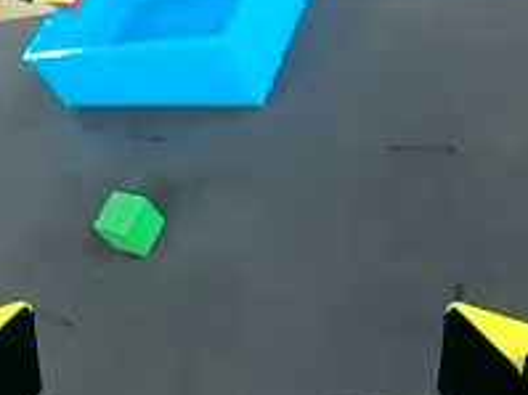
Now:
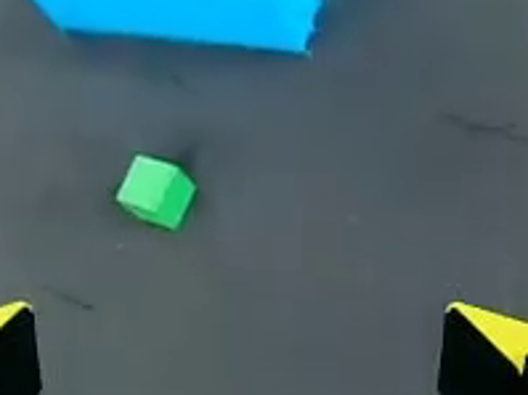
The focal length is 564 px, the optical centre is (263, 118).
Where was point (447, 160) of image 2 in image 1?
[387, 178]
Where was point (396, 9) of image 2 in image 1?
[348, 59]
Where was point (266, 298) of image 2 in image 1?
[221, 309]
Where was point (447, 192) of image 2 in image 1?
[386, 205]
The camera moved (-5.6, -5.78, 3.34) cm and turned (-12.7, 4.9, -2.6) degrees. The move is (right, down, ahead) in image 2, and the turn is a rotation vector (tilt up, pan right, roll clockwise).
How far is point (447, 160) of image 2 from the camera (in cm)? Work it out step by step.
Same point in image 1: (387, 178)
Lens distortion: too large to triangulate
Depth by eye ~ 29.7 cm
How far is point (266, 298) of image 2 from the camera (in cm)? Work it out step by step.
Same point in image 1: (221, 309)
Lens distortion: too large to triangulate
Depth by eye ~ 28.7 cm
